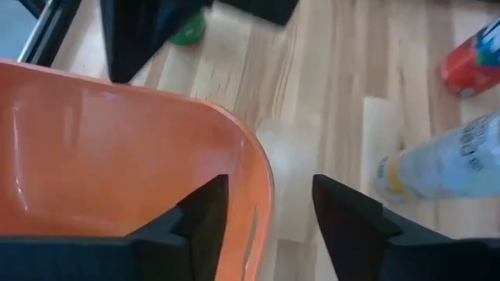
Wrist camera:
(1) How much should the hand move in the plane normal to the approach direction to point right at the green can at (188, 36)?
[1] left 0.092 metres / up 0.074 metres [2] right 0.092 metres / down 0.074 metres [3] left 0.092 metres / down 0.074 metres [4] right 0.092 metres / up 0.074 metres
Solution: [1]
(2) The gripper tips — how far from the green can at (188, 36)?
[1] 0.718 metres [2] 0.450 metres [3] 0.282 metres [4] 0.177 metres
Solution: [3]
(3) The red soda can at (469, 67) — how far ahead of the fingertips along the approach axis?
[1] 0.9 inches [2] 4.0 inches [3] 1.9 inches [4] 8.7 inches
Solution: [4]
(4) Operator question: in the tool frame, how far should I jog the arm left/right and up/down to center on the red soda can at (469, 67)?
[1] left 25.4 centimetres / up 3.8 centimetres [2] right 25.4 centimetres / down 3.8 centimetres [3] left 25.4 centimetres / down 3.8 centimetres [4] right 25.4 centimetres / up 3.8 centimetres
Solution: [4]
